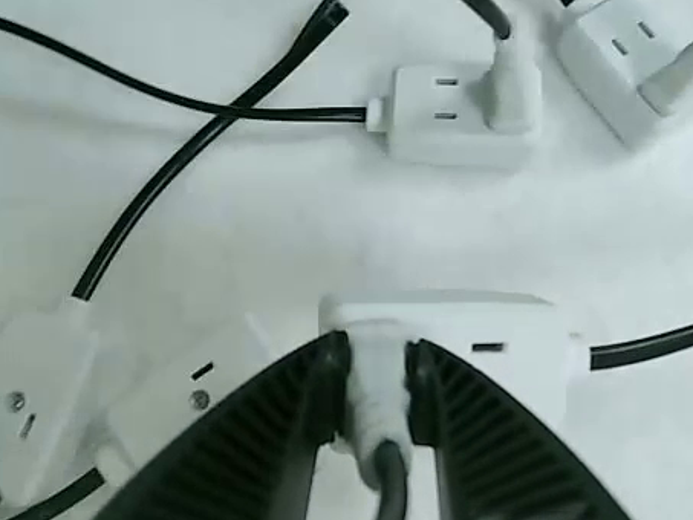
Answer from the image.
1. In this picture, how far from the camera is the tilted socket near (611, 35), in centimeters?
Maybe 22.8 cm.
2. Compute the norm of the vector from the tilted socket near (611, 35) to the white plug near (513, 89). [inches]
I get 2.0 in.
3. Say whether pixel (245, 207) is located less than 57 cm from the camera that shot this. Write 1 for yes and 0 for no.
1
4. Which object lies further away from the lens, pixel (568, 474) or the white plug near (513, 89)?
The white plug near (513, 89) is farther.
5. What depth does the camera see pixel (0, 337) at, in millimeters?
It's 204 mm away.
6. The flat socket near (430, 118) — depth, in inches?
Close to 8.7 in.
